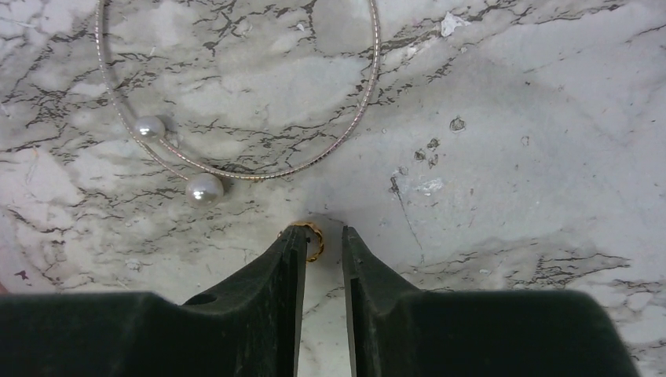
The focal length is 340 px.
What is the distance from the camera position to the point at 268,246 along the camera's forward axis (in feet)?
0.522

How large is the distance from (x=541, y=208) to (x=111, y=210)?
0.195m

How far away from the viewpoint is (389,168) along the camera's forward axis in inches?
5.68

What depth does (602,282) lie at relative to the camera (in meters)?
0.154

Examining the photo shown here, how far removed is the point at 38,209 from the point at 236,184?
100 mm

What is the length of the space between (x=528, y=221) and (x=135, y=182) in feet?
0.577

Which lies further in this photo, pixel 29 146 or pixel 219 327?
pixel 29 146

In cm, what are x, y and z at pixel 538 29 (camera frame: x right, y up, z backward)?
(7.6, 6.0, -12.5)

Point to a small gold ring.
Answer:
[317, 240]

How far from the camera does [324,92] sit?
13.7 centimetres

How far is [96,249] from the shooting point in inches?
6.54

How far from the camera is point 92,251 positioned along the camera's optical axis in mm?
167

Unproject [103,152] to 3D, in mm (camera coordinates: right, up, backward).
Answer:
(-103, 17, -151)

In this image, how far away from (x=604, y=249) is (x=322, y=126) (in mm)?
135

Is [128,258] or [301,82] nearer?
[301,82]

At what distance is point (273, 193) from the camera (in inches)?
5.95

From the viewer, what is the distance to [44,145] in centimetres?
15.1

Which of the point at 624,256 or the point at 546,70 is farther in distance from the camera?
the point at 624,256
